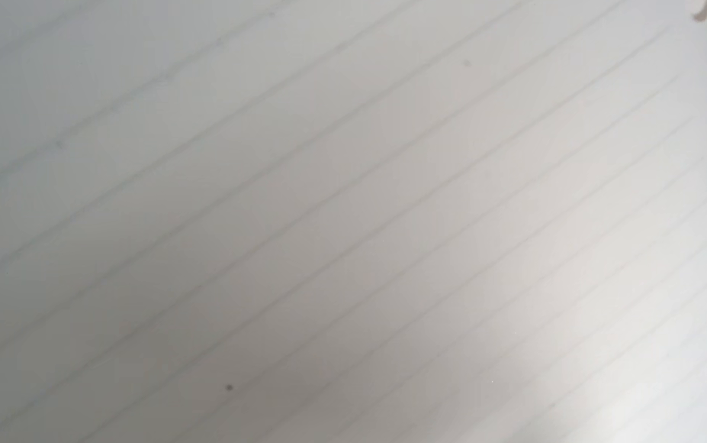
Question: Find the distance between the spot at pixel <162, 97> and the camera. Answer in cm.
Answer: About 8.2 cm from the camera.

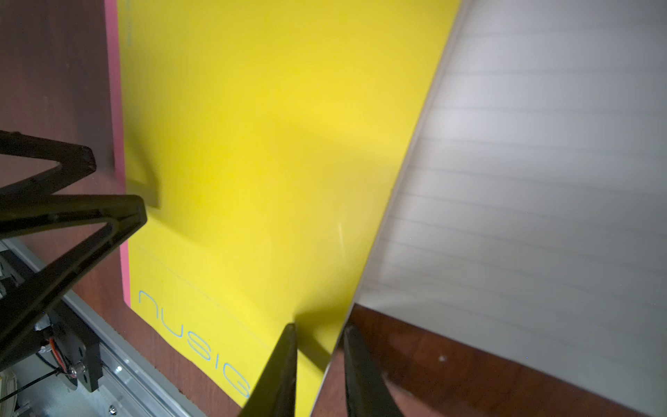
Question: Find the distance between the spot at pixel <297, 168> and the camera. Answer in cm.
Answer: About 8.1 cm from the camera.

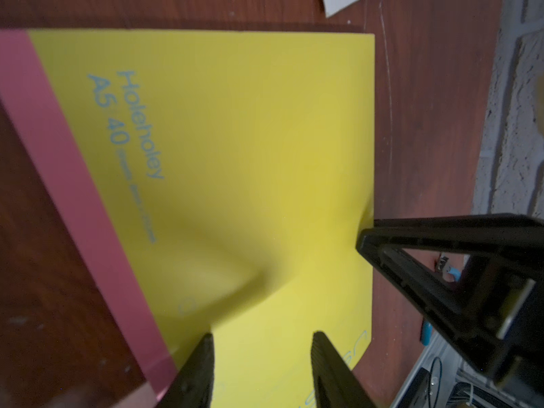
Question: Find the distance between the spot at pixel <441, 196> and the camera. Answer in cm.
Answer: About 25.5 cm from the camera.

